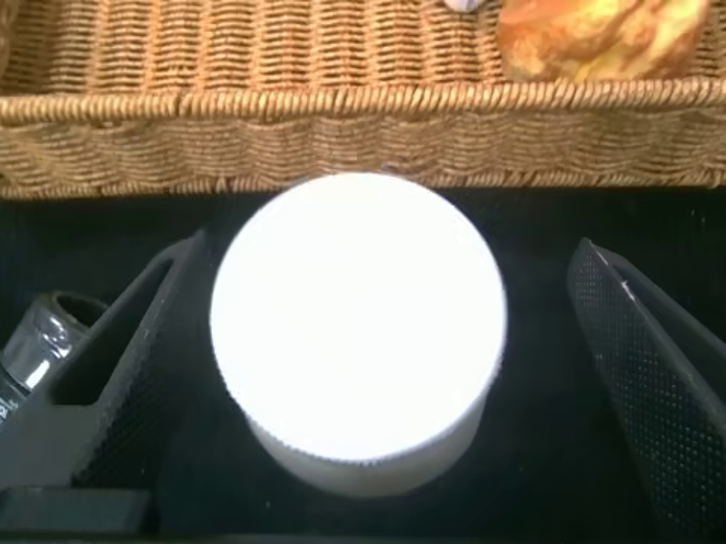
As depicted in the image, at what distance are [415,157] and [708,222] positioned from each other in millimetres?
135

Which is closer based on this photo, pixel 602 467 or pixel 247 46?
pixel 602 467

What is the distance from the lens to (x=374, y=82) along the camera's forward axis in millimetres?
245

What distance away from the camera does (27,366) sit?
16.0 centimetres

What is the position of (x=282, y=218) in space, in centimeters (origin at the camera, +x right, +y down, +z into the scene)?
(-1.3, -0.9, 8.1)

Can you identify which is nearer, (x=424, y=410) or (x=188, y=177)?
(x=424, y=410)

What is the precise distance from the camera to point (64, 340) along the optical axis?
16.1 cm

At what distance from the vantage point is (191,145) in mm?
192

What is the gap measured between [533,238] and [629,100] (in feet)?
0.22

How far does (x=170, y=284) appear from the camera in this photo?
0.320 ft

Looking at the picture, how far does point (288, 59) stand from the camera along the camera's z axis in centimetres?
24.9

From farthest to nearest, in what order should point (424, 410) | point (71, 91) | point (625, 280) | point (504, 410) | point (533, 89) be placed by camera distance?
point (71, 91) → point (504, 410) → point (533, 89) → point (625, 280) → point (424, 410)

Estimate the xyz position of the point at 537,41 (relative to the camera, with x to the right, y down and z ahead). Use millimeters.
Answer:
(68, -90, 192)

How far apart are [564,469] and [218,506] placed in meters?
0.13

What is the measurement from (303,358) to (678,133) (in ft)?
0.61

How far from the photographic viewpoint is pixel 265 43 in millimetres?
255

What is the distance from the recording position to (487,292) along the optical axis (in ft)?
0.25

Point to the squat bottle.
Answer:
(357, 318)
